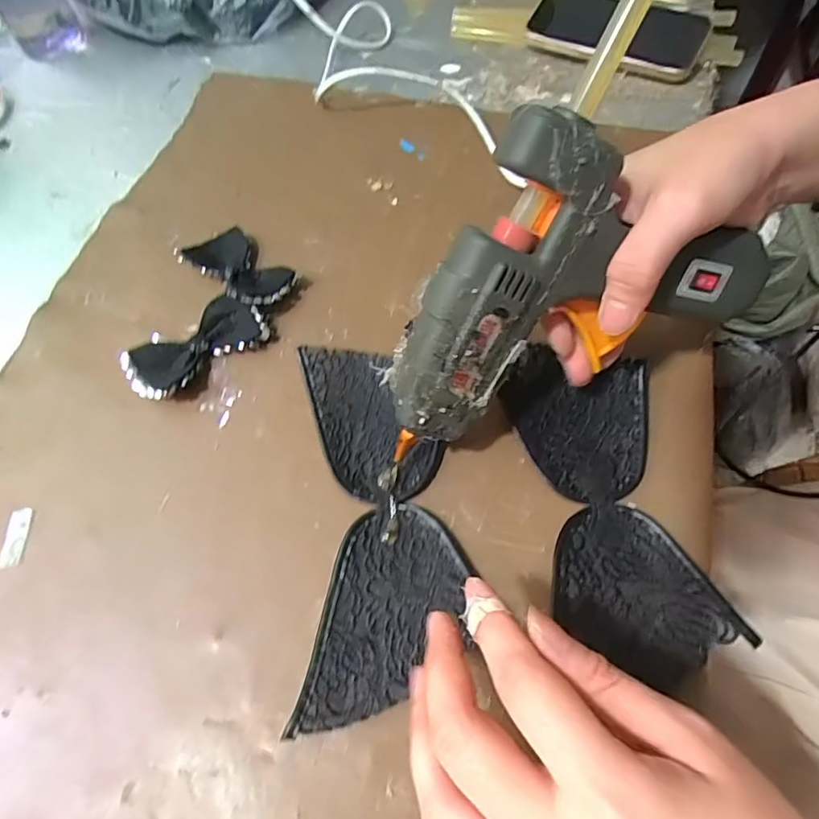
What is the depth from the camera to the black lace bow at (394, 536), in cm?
29.6
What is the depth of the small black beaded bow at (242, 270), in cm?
38.3
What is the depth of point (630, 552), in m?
0.28
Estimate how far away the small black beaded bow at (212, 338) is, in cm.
35.6
